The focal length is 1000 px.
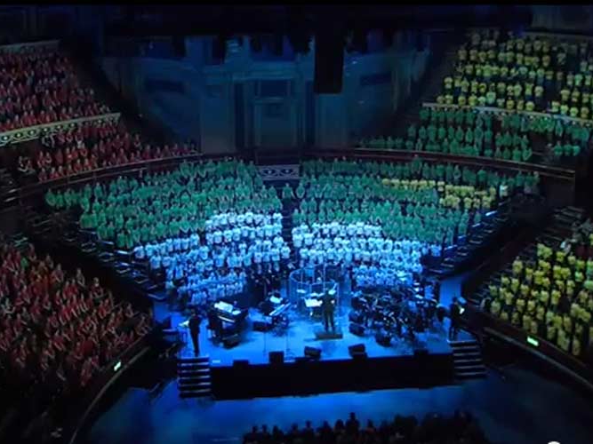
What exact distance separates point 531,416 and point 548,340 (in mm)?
1825

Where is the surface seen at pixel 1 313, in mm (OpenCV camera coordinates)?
(-5492, 1712, 18603)

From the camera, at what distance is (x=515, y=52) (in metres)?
27.6

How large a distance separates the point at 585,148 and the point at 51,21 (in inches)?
594

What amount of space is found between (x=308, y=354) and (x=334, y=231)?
13.4ft

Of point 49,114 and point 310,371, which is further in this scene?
point 49,114

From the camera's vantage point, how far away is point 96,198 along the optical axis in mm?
23887

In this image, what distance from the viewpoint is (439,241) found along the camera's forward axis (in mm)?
23404

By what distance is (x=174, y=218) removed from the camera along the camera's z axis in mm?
23520

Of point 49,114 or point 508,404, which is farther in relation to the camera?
point 49,114

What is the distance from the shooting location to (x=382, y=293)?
72.3 feet

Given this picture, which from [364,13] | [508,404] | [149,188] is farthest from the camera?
[149,188]

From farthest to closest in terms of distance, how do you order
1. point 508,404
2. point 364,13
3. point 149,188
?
point 149,188 > point 508,404 > point 364,13

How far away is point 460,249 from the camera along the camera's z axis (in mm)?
23735

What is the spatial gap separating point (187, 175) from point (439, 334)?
8.22 metres

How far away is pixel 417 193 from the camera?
82.8ft

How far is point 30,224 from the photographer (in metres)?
23.0

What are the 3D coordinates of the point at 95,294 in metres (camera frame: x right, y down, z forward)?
(-4.16, 1.50, 20.70)

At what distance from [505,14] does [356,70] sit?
39.1 feet

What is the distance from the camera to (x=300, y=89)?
28469 mm

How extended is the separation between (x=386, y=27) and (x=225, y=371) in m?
8.18

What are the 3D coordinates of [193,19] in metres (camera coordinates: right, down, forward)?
(-1.68, -3.29, 16.26)

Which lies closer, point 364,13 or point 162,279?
point 364,13
